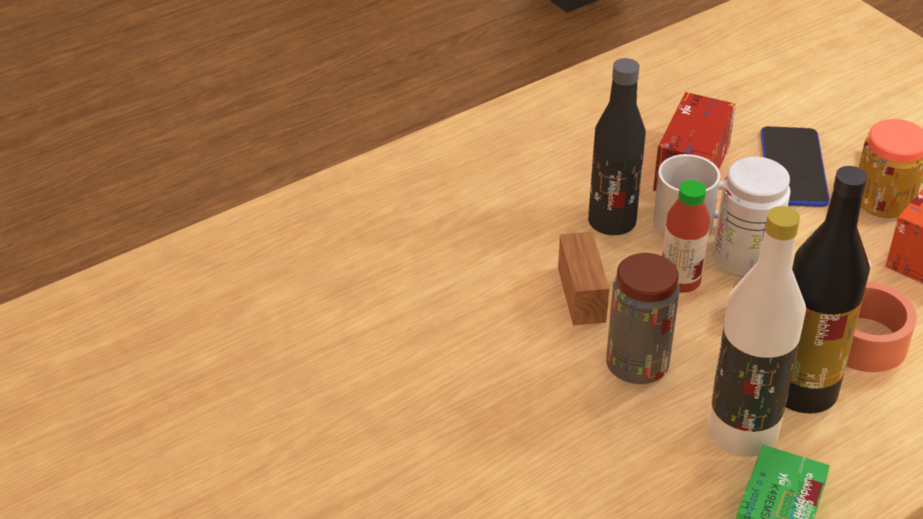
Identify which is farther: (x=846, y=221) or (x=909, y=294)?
(x=909, y=294)

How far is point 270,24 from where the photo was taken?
3.43 metres

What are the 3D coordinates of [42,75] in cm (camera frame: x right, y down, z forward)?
(-91.1, -40.0, 328.2)

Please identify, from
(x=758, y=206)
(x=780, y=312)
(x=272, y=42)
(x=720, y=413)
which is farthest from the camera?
(x=272, y=42)

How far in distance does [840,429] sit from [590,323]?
0.30 m

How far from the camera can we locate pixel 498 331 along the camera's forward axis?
1727mm

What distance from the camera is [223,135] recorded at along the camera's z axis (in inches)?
123.08

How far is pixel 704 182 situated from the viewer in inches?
72.86

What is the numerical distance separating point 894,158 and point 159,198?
1.61 meters

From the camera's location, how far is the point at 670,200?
180.4 cm

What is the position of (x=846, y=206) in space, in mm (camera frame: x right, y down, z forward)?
(375, -52, 1468)

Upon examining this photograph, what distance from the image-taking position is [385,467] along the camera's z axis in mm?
1578

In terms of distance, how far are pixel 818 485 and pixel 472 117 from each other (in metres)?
0.74

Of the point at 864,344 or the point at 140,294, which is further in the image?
the point at 140,294

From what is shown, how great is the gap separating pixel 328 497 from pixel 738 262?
0.57 m

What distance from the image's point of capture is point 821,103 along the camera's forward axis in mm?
2052

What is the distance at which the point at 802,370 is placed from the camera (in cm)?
159.6
